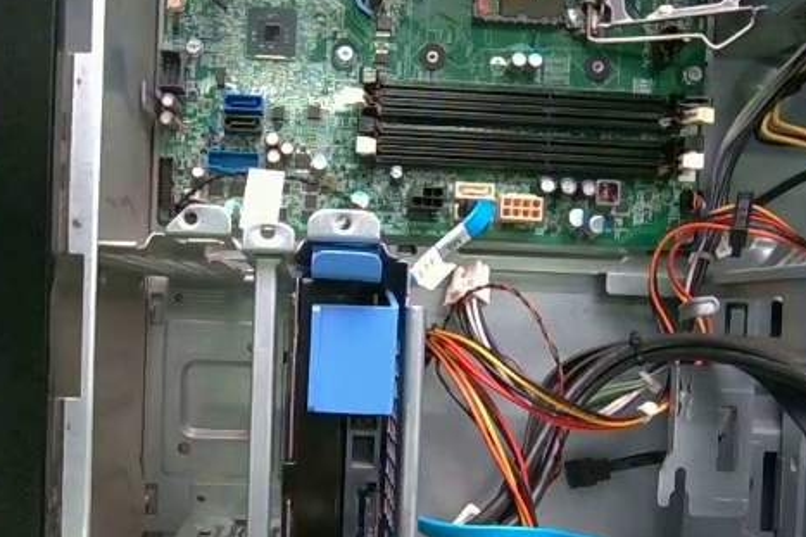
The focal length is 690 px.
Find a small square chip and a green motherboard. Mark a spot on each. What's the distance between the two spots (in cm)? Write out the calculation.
Small square chip: pixel (271, 25), depth ≈ 30.1 cm
Green motherboard: pixel (444, 12), depth ≈ 30.5 cm
Offset across the image ≈ 7.8 cm
Depth offset = 30.5 - 30.1 = 0.4 cm
Distance = √(offset across the image² + depth offset²) = √(7.8² + 0.4²) = 7.8 cm
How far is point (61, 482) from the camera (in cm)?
15.3
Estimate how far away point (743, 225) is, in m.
0.270
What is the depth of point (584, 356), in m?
0.283
